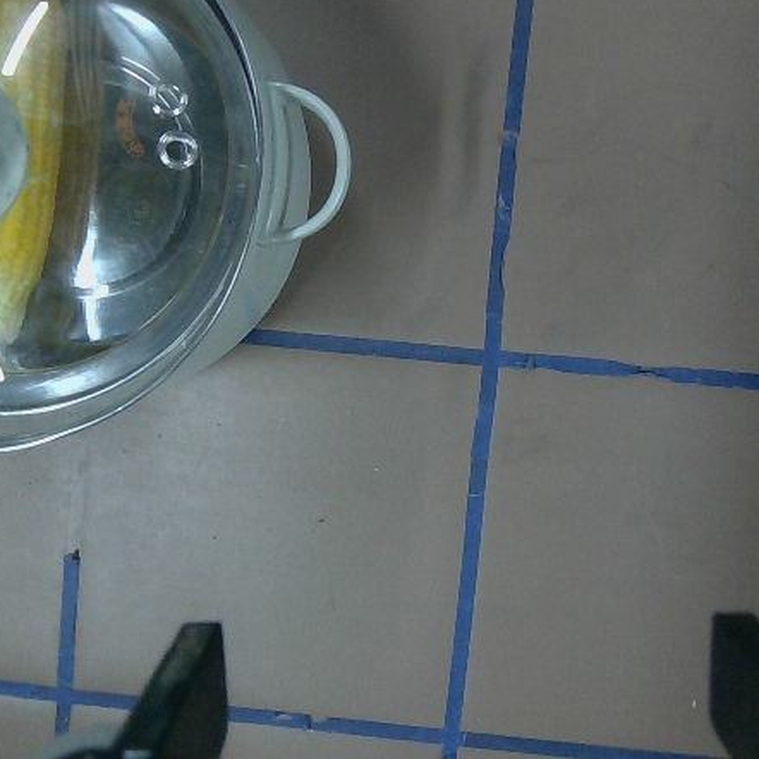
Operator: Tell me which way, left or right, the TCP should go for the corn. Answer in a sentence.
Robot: With the gripper as reference, the corn sits to the left.
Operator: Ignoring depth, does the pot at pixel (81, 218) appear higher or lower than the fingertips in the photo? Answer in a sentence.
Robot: In the photo, the pot at pixel (81, 218) appears higher than the fingertips.
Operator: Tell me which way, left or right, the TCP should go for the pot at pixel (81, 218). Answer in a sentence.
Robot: With the gripper as reference, the pot sits to the left.
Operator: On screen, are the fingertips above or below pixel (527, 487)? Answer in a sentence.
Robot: In the image, the fingertips are below pixel (527, 487).
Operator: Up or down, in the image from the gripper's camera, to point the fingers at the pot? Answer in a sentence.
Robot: To face the pot head-on, the arm should shift in its camera frame up.
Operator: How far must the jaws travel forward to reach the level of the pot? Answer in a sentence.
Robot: The approach depth from the fingertips to the pot is about 0.260 metres.
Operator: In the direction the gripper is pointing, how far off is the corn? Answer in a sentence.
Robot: The remaining forward travel before the fingers are even with the corn is 0.240 metres.
